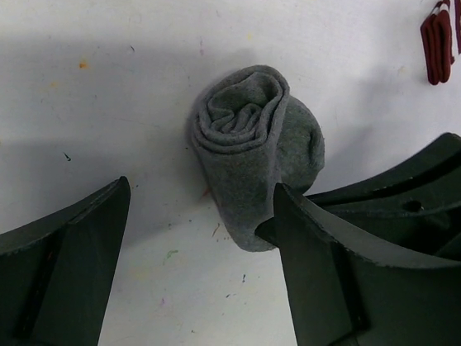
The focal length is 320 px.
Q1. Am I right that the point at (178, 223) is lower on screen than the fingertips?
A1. Yes.

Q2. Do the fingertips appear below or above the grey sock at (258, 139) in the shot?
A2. In the shot, the fingertips are below the grey sock at (258, 139).

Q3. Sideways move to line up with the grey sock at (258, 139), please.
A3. From here, 2.6 cm right.

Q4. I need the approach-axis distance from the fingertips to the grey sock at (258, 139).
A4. Around 1.7 cm to go.

